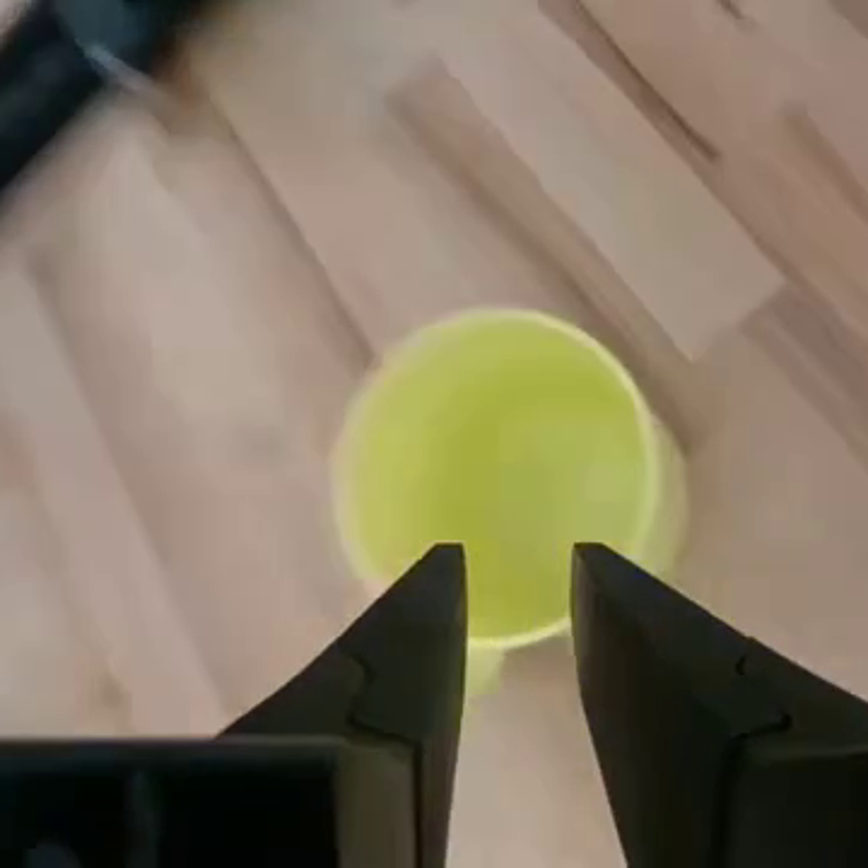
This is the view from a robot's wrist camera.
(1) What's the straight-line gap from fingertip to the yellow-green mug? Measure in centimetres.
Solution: About 18.5 cm.
